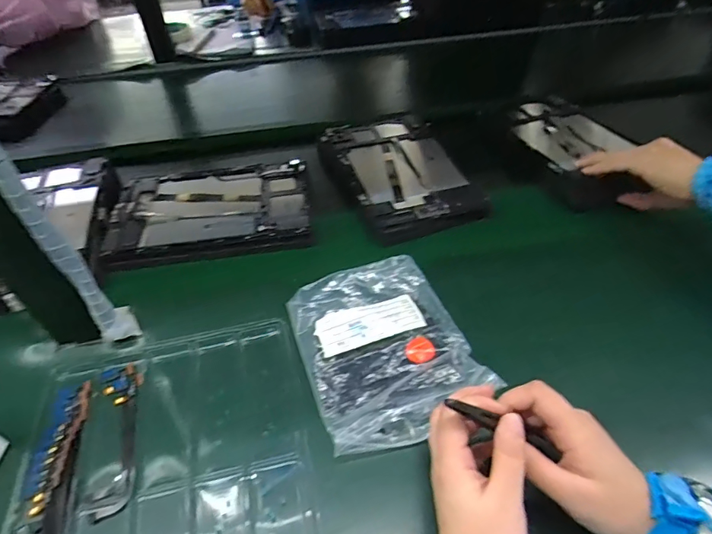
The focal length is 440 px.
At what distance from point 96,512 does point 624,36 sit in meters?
1.82

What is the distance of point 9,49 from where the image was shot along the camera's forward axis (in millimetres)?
926

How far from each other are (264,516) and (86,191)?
47.3 centimetres

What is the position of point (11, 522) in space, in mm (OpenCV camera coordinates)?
(-251, 186, 318)

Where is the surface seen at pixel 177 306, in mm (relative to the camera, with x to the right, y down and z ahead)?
(-208, 46, 510)

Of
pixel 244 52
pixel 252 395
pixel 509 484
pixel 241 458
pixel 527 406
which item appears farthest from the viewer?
pixel 244 52

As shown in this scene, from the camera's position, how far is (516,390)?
0.954 feet

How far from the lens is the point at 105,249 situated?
0.49 metres

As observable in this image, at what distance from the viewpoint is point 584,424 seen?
0.28 metres

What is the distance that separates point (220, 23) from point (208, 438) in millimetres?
980

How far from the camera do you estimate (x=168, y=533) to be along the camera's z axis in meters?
0.31

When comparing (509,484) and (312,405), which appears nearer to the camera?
(509,484)

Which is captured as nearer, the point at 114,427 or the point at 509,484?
the point at 509,484

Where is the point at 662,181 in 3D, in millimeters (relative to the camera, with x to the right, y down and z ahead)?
(326, -91, 464)

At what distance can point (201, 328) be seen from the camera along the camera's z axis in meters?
0.52

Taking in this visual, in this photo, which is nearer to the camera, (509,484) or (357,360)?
(509,484)

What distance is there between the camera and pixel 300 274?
548mm

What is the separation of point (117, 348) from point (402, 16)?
917mm

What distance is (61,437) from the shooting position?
0.36m

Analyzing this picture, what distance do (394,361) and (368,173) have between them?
27.8 cm

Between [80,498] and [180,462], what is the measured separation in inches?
2.90

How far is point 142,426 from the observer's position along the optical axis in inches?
14.36

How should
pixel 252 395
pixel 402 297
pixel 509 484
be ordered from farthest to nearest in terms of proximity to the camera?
pixel 402 297 → pixel 252 395 → pixel 509 484
